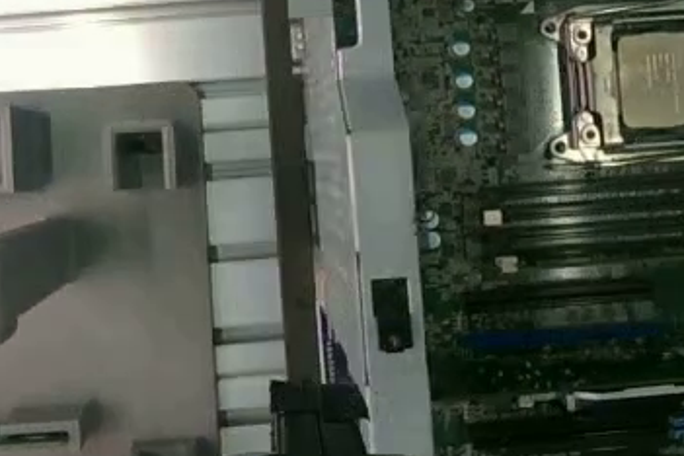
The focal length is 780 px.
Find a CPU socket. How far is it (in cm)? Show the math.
Location: (651, 71)
Edges: (643, 2), (657, 159)
Size in the image = sqrt((657 - 643)^2 + (159 - 2)^2) = 158 px
Physical size ≈ 7.4 cm
Depth = focal length * physical size / size in the image = 780 * 7.4 / 158 = 36.5 cm
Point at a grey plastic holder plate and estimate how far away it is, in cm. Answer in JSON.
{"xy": [115, 345], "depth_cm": 36.2}
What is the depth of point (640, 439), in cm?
35.4
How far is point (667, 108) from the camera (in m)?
0.354
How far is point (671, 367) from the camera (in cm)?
30.0
